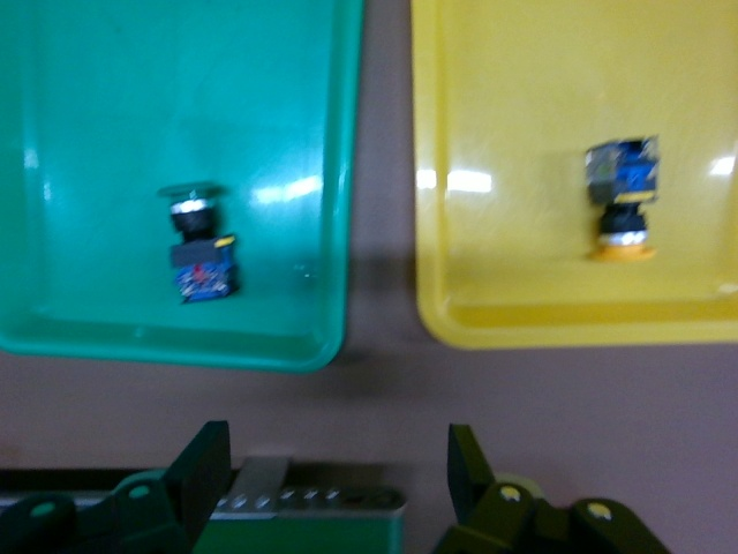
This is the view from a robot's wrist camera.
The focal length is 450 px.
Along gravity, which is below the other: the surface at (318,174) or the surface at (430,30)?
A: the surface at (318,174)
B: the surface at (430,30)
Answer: A
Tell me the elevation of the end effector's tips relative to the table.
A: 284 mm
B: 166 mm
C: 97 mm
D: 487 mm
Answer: B
